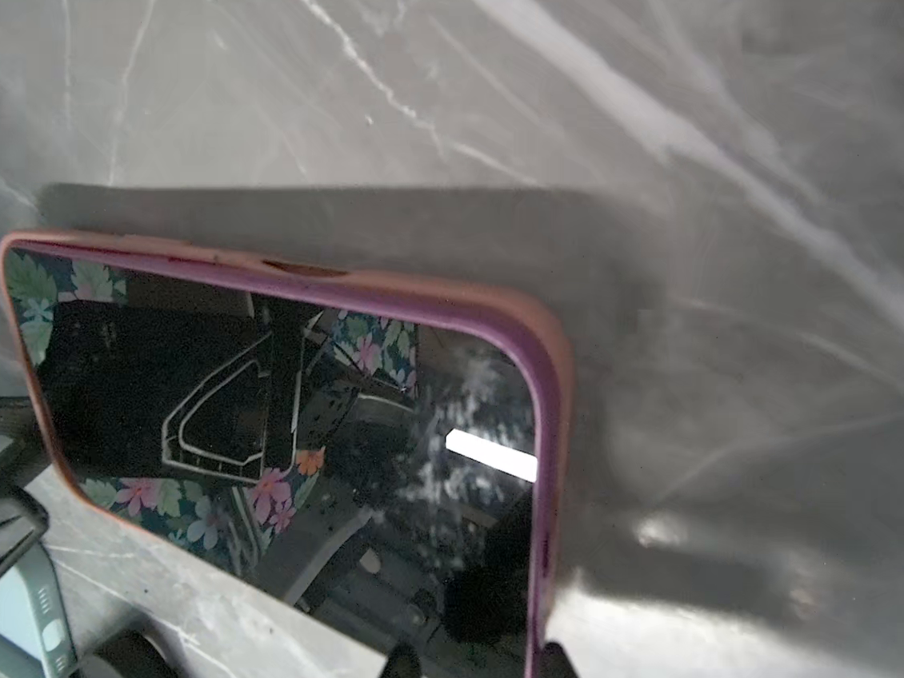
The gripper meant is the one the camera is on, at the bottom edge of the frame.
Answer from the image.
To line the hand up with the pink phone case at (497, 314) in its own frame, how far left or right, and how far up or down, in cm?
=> right: 0.6; up: 5.5
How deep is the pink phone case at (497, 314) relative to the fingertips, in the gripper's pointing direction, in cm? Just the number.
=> 1.8
